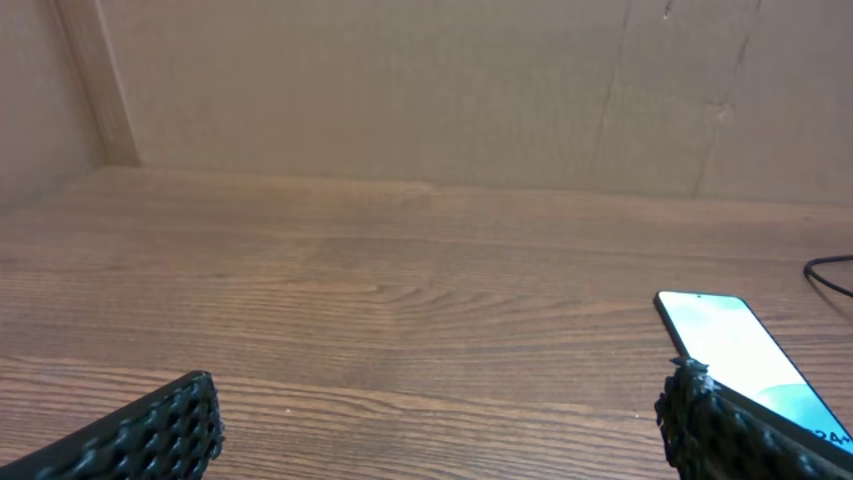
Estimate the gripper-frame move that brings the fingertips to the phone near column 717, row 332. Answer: 23.3 cm to the right, 14.6 cm down and 20.7 cm forward
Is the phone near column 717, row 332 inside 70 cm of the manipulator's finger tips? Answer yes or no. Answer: yes
